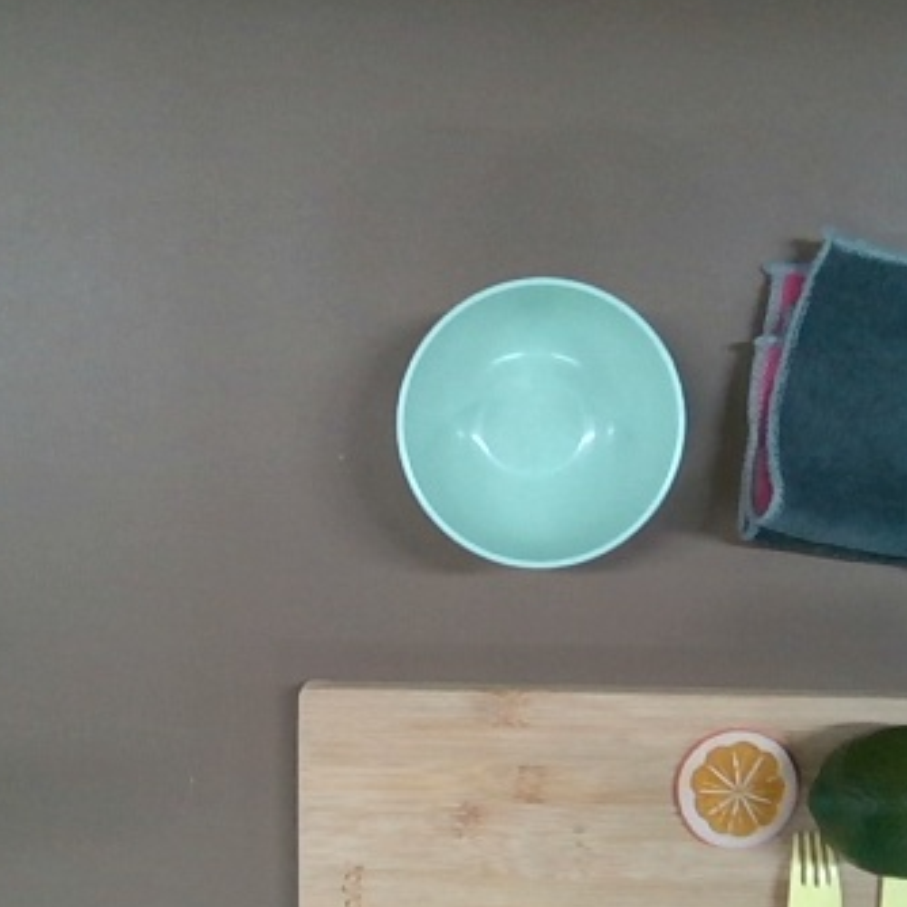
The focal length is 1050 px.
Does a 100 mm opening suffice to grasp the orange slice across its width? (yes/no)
Yes

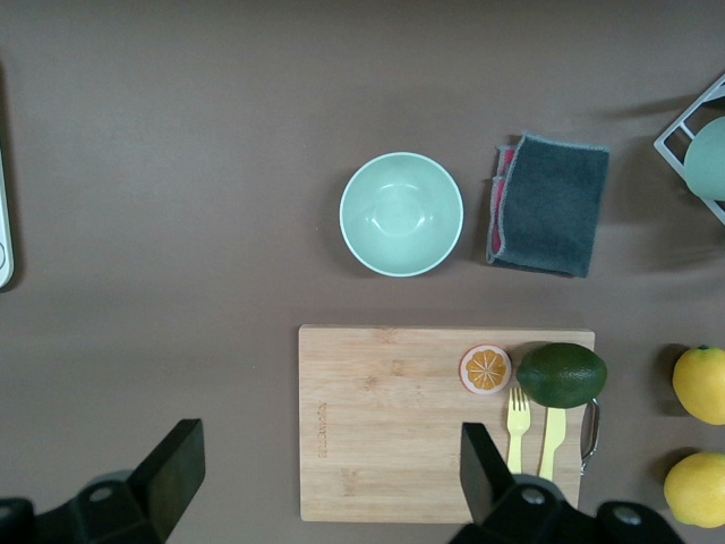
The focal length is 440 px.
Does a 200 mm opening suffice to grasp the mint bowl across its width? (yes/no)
Yes

